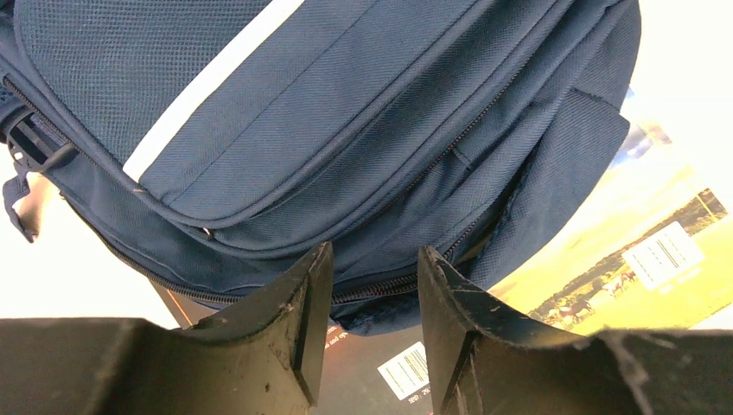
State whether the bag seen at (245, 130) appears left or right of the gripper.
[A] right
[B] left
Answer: B
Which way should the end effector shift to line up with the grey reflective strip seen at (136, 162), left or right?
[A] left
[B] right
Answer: A
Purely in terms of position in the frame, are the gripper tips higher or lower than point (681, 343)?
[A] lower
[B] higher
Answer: B
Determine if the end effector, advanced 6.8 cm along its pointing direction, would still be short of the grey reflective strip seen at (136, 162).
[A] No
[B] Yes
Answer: A
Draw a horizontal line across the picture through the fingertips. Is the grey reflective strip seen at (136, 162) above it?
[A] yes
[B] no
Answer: A
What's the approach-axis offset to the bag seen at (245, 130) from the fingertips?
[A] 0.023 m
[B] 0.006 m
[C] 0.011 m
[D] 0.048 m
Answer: D
